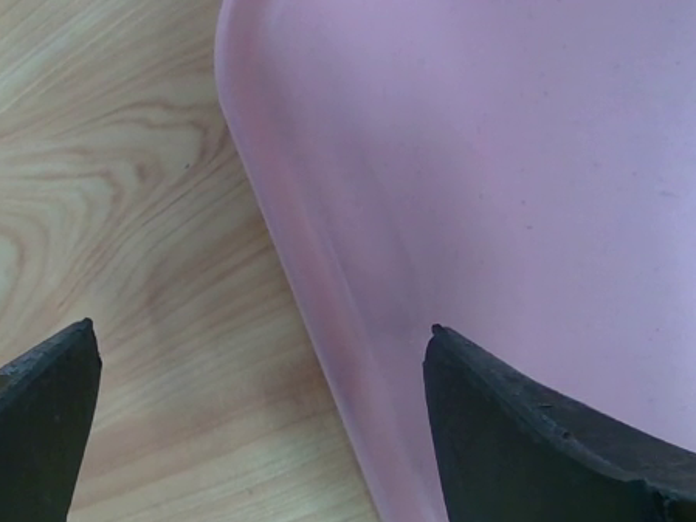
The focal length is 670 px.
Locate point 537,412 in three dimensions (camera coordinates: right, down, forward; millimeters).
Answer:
(27, 22, 101)

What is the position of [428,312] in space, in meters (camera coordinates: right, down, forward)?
(0.018, 0.012, 0.160)

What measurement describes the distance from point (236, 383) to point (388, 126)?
7.6cm

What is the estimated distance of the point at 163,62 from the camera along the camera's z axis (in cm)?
16.1

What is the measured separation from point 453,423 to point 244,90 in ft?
0.277

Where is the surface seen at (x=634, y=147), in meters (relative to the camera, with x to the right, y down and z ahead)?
(0.059, -0.023, 0.146)

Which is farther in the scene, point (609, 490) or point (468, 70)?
point (468, 70)

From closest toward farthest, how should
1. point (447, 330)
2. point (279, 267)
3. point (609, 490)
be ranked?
point (609, 490) < point (447, 330) < point (279, 267)

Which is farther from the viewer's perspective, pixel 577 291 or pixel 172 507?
pixel 172 507

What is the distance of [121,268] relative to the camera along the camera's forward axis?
0.569ft

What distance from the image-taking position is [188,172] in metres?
0.165

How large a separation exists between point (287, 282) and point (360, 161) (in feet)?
0.115

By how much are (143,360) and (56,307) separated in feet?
0.096

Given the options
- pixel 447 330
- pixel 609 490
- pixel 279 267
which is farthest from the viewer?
pixel 279 267

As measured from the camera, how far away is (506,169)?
0.151 m

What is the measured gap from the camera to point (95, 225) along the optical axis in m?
0.172

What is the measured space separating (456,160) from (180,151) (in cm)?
6.7

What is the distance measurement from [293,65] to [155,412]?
3.92 inches

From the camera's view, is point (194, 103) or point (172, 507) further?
point (172, 507)

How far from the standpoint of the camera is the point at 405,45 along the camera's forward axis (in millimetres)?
149

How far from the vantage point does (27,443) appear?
9.8 cm

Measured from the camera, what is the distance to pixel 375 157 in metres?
0.155

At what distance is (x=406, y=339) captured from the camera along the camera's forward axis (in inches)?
6.37
